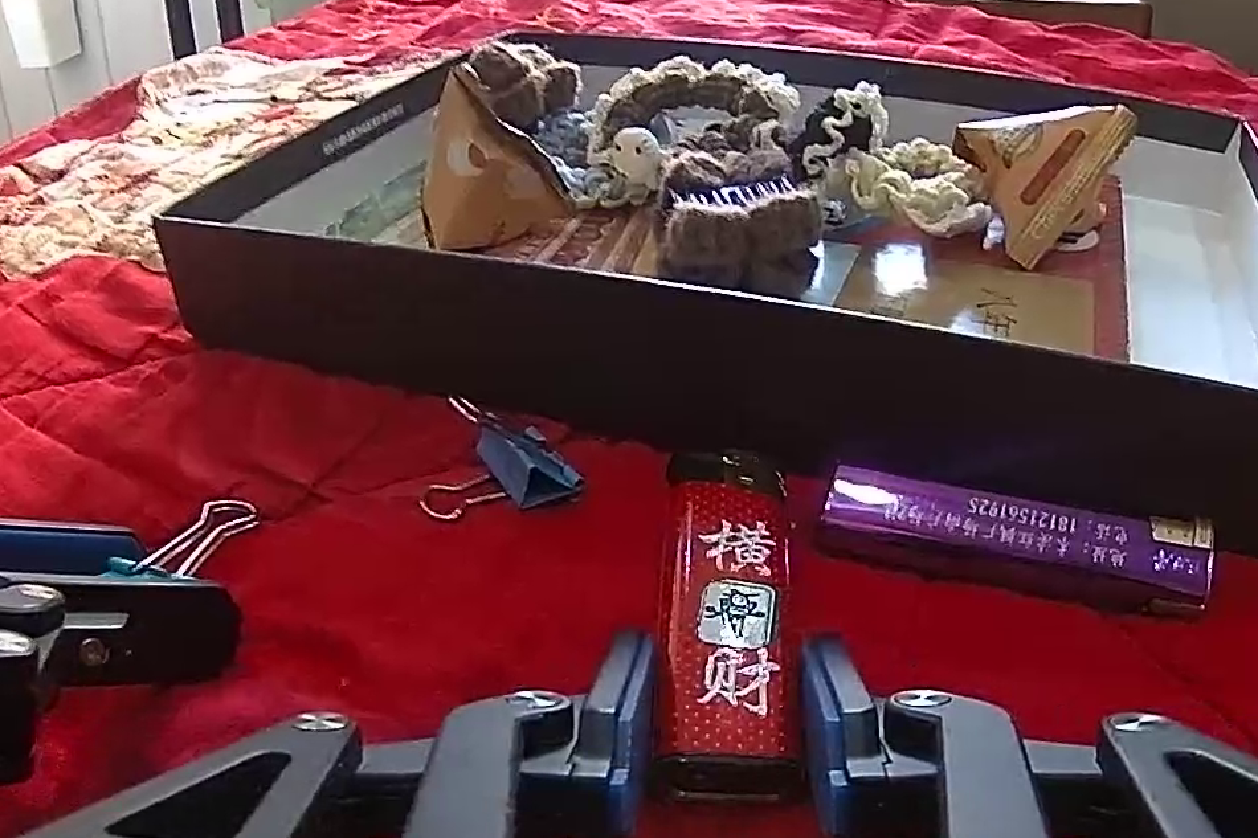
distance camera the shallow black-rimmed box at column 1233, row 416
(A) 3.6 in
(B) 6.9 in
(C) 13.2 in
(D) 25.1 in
B
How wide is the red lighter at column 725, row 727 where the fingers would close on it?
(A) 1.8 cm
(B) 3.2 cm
A
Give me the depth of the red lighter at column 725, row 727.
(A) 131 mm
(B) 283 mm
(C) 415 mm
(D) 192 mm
A
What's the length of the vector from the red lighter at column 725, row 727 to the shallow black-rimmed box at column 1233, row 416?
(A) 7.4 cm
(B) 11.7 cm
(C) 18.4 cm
B
